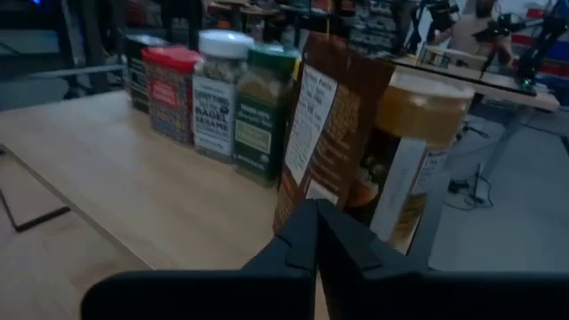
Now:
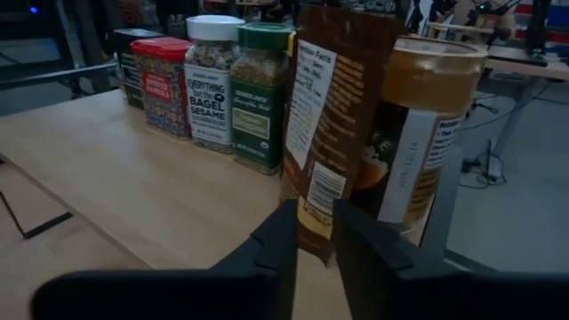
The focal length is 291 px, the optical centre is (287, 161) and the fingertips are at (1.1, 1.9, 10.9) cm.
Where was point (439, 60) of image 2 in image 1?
[429, 98]
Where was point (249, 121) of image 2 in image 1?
[251, 134]
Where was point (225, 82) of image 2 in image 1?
[231, 96]
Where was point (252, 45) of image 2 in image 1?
[259, 65]
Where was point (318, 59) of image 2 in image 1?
[320, 86]
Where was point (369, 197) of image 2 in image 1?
[360, 215]
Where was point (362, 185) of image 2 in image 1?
[354, 203]
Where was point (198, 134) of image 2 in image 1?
[201, 143]
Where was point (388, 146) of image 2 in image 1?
[380, 169]
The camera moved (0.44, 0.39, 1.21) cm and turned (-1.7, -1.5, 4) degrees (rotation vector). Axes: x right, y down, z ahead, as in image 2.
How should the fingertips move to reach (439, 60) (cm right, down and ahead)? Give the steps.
Same point in image 1: (429, 98)
Lens distortion: small
Without the rotation = (429, 98) rotated by (1.7, 1.5, -4) degrees = (434, 78)
Parallax in y = 78 - 60 = 18 px
Pixels from centre = 78 - 161 = -83 px
Depth = (focal length * move down - pixels from centre * move ahead) / parallax = (291 * 0.39 - (-83) * 1.21) / 18 = (113.49 - (-100.43)) / 18 = 213.92 / 18 = 11.9 cm
Right of the camera = (x - centre x) * depth / focal length = (439 - 287) * 11.9 / 291 = 6.2 cm
Down from the camera = (y - centre y) * depth / focal length = (60 - 161) * 11.9 / 291 = -4.1 cm
Offset = (right, down, depth) - fingertips = (6.2, -4.1, 11.9) - (1.1, 1.9, 10.9) = (5.1, -6.0, 1.0) cm
Is that point where the fingertips would close? no
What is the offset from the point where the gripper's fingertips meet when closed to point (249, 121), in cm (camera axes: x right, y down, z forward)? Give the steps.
Same point in image 1: (251, 134)
Lens distortion: small
Without the rotation = (251, 134) rotated by (1.7, 1.5, -4) degrees = (257, 128)
Parallax in x = 257 - 249 = 8 px, too small to triangulate
Depth by eye ~ 21.5 cm
Right of the camera = (x - centre x) * depth / focal length = (249 - 287) * 21.5 / 291 = -2.8 cm
Down from the camera = (y - centre y) * depth / focal length = (121 - 161) * 21.5 / 291 = -3.0 cm
Offset = (right, down, depth) - fingertips = (-2.8, -3.0, 21.5) - (1.1, 1.9, 10.9) = (-3.9, -4.9, 10.6) cm
Is that point where the fingertips would close? no
